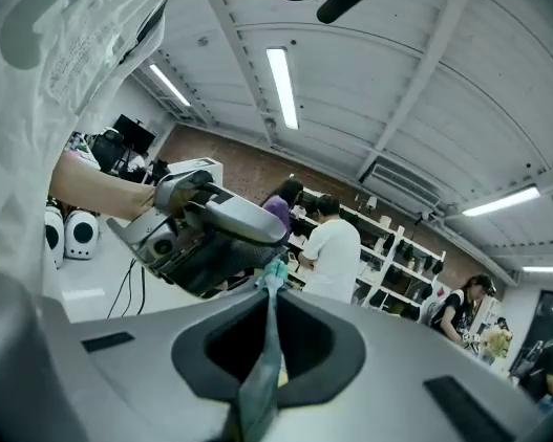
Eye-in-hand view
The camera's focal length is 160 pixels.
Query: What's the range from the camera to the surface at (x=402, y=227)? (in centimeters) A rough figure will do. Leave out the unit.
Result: 211
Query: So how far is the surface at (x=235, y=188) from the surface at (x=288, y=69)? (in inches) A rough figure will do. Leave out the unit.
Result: 102
